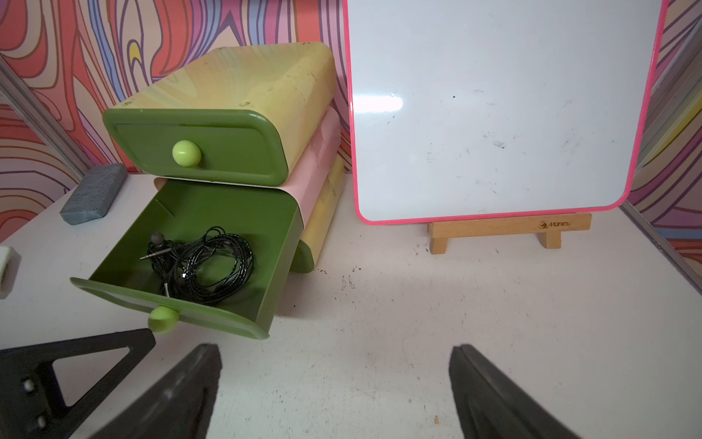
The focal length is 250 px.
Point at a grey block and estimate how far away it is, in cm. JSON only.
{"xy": [86, 206], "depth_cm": 49.2}
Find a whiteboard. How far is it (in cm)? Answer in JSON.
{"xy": [498, 93], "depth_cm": 29.7}
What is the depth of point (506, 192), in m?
0.326
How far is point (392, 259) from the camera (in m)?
0.366
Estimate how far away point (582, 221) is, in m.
0.310
